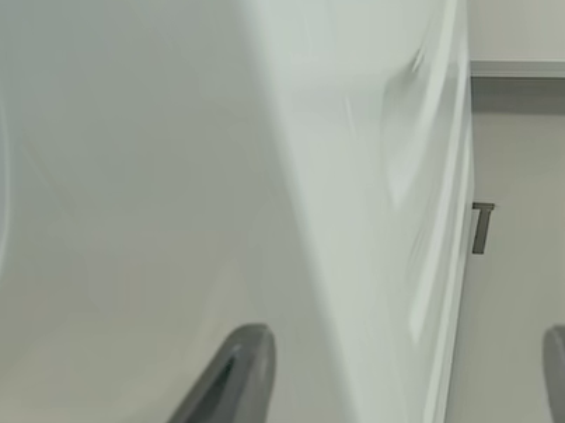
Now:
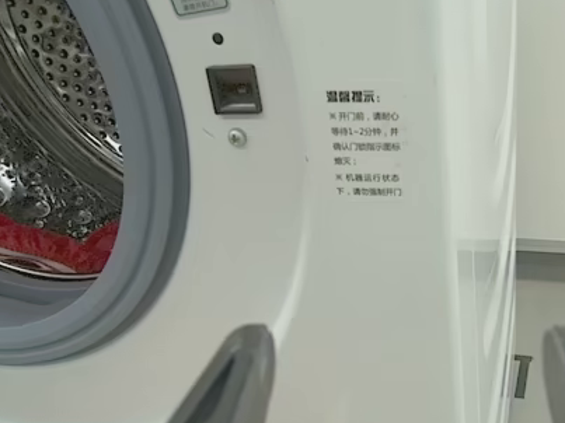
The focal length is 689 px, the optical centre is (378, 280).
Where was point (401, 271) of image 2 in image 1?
[166, 37]
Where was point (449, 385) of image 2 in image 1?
[297, 246]
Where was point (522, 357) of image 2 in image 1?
[483, 205]
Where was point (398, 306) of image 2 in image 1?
[180, 108]
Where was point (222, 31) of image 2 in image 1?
out of view
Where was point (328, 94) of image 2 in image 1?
out of view
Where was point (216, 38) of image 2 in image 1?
out of view
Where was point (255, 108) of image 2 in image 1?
out of view
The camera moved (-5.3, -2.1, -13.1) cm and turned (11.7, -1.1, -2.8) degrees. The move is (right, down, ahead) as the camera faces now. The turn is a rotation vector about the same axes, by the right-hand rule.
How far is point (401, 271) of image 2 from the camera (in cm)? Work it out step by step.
In image 1: (166, 37)
Lens distortion: small
Without the rotation = (166, 37) rotated by (-11.7, 1.1, 2.8) degrees = (199, 178)
Shift in x = 199 − 401 = -202 px
Pixels from centre = 199 − 378 = -179 px
Depth = (focal length × move right − pixels from centre × move ahead) ÷ shift = (689 × (-5.3) − (-179) × (-13.1)) ÷ (-202) = (-3651.7 − 2344.9) ÷ (-202) = -5996.6 ÷ (-202) = 29.7 cm
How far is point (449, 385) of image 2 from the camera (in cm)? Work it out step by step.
In image 1: (297, 246)
Lens distortion: small
Without the rotation = (297, 246) rotated by (-11.7, 1.1, 2.8) degrees = (308, 384)
Shift in x = 308 − 449 = -141 px
Pixels from centre = 308 − 378 = -70 px
Depth = (focal length × move right − pixels from centre × move ahead) ÷ shift = (689 × (-5.3) − (-70) × (-13.1)) ÷ (-141) = (-3651.7 − 917) ÷ (-141) = -4568.7 ÷ (-141) = 32.4 cm
